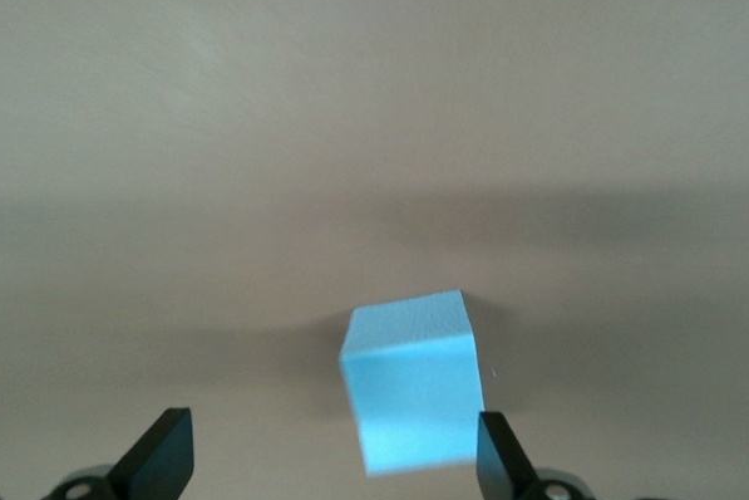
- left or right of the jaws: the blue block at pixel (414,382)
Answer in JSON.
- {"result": "right"}
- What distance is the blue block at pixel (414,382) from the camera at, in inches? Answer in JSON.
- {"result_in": 8.2}
